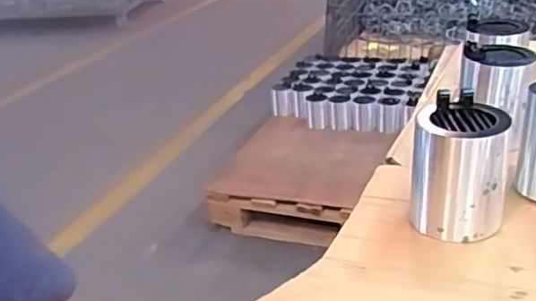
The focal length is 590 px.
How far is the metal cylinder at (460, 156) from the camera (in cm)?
57.5
